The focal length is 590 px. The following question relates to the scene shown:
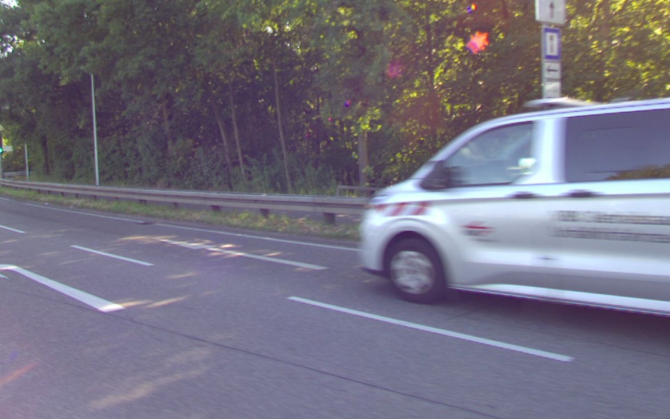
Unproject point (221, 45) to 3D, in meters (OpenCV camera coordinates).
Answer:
(-3.22, -4.52, 16.10)

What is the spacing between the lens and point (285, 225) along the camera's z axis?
1235cm

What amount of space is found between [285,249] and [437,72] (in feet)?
29.6

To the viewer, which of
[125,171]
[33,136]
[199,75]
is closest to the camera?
[199,75]

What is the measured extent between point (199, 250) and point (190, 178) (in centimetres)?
1286

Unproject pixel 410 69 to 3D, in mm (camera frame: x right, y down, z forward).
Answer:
(1999, -3682, 16097)

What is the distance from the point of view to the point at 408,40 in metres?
15.6

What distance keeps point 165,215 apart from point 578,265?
12009mm

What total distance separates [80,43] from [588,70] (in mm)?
14993

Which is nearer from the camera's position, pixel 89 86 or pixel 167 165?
pixel 167 165

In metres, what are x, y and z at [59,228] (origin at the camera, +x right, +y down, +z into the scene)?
(-6.80, 0.48, 13.81)

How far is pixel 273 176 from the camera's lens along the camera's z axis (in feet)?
60.9

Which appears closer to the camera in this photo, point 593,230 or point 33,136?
point 593,230

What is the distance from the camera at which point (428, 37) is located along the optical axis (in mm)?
16861

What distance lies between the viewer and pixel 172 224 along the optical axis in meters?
14.6

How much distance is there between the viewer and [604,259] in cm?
518

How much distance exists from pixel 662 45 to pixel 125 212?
13623 mm

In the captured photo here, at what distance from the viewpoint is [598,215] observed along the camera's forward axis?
5171mm

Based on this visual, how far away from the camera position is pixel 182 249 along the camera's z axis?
10.2m

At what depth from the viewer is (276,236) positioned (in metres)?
11.9

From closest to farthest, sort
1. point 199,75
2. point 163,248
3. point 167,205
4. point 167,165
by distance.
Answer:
1. point 163,248
2. point 167,205
3. point 199,75
4. point 167,165

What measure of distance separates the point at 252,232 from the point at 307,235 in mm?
1546
